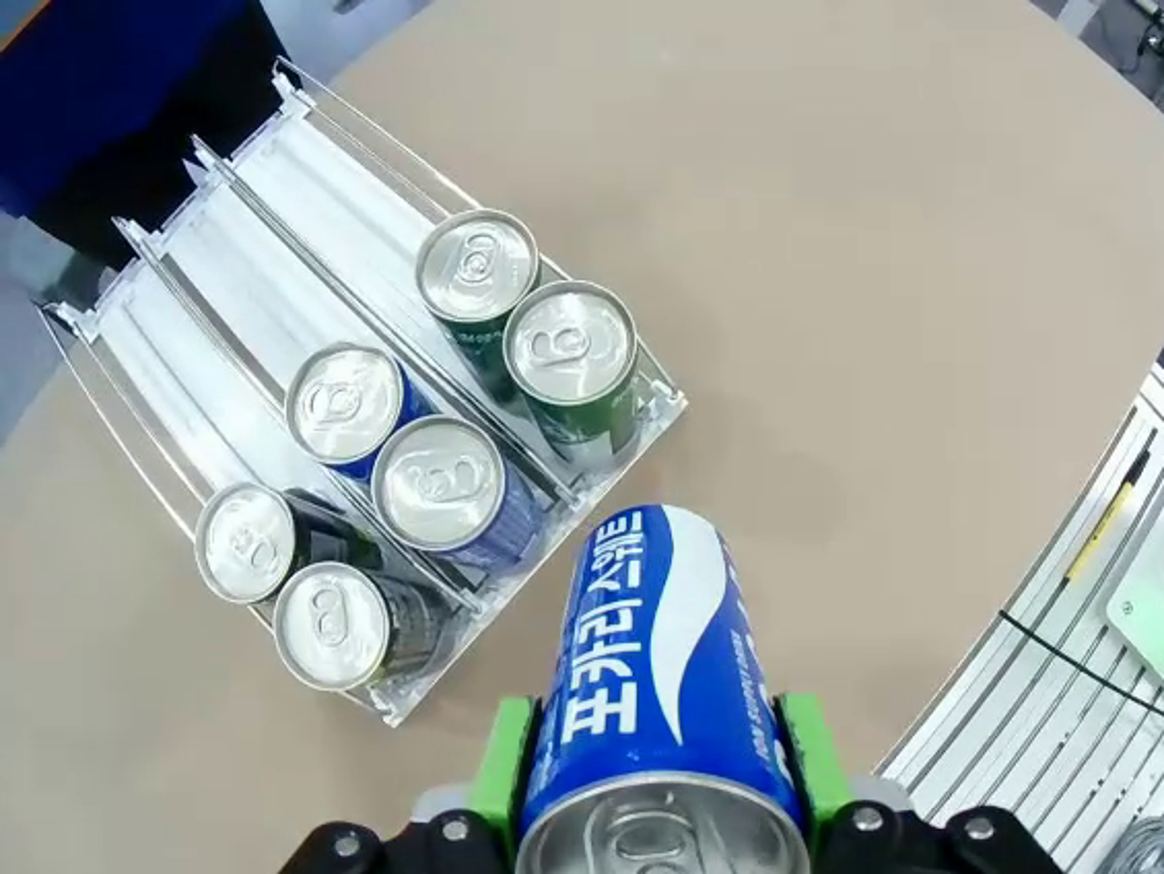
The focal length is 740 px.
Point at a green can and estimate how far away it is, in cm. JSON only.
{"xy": [569, 339], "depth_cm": 28.1}
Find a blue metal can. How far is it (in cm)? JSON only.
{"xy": [662, 856], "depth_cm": 10.7}
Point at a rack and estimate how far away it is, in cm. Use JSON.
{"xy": [285, 258], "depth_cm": 42.6}
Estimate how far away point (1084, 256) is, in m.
0.46
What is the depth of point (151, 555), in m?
0.40
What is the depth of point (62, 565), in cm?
39.3
